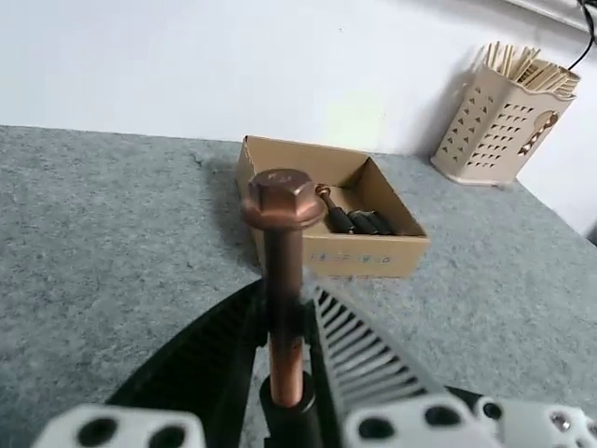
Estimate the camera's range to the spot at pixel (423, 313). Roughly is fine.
About 38 cm.

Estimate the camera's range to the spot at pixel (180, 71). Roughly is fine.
About 44 cm.

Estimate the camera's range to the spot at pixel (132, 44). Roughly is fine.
About 41 cm.

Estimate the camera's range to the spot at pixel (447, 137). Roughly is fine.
About 65 cm.

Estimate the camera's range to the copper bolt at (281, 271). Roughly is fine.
About 11 cm.

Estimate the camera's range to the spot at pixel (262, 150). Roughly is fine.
About 45 cm.

